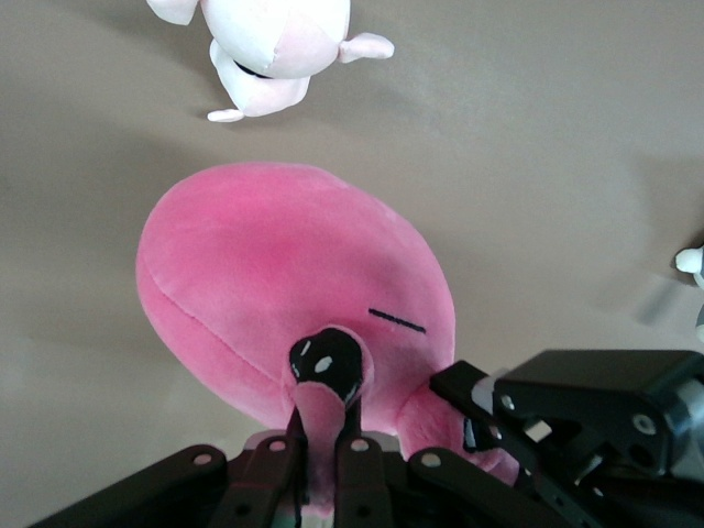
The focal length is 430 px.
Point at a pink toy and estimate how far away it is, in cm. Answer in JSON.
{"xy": [267, 261], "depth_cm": 18.1}
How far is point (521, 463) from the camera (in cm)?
15.4
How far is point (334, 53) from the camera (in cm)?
31.1
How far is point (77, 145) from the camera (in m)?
0.412
